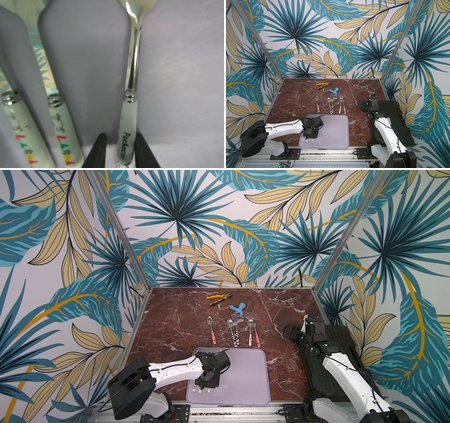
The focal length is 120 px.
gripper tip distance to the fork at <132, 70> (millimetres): 58
